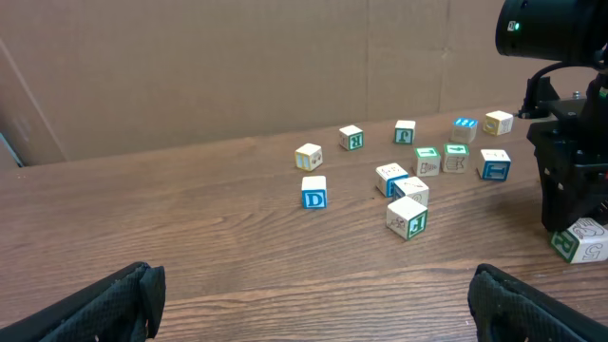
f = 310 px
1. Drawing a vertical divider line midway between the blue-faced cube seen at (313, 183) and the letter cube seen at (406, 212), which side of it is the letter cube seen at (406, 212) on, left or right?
right
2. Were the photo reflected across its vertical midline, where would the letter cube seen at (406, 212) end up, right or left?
left
